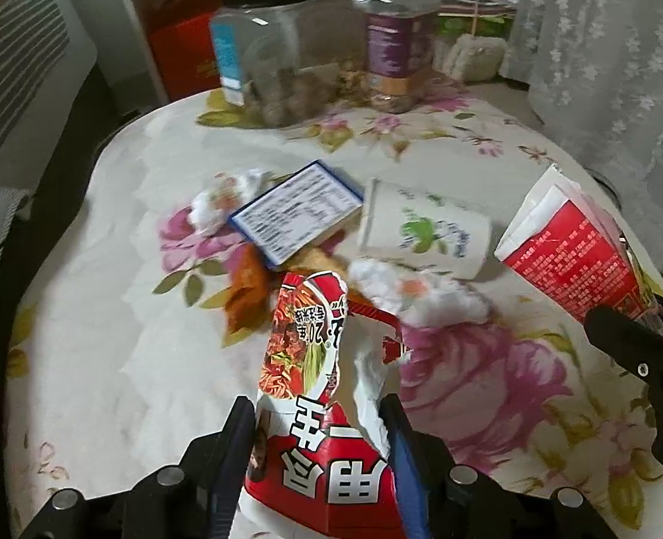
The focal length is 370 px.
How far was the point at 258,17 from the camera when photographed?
25.7 cm

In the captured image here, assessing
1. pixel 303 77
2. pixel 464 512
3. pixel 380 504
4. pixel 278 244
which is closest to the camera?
pixel 464 512

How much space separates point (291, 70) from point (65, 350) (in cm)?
32.5

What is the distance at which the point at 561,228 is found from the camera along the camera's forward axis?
0.13 metres

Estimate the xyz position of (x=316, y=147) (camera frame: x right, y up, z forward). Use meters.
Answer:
(-0.014, 0.116, 0.334)

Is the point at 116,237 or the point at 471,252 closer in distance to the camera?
the point at 471,252

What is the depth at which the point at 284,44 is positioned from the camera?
0.29 m

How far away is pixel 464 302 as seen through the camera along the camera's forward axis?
0.729 feet

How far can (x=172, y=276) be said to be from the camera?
265mm

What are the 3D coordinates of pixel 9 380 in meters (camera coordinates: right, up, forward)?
(-0.283, -0.086, 0.217)

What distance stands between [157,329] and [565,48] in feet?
3.06

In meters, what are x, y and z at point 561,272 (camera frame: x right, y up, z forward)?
(0.100, 0.002, 0.137)

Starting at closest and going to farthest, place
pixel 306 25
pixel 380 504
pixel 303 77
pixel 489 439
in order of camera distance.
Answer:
1. pixel 380 504
2. pixel 489 439
3. pixel 306 25
4. pixel 303 77

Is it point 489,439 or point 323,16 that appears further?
point 323,16

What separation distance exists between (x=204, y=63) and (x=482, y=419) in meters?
0.87

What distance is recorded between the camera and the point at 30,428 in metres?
0.19

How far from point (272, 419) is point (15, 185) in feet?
1.90

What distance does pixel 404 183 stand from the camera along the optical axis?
0.31 metres

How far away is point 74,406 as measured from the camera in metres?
0.21

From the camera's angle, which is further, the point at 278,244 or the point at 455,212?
the point at 278,244

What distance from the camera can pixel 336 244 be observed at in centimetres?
27.5

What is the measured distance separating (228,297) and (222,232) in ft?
0.23

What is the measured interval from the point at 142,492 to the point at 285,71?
1.166ft
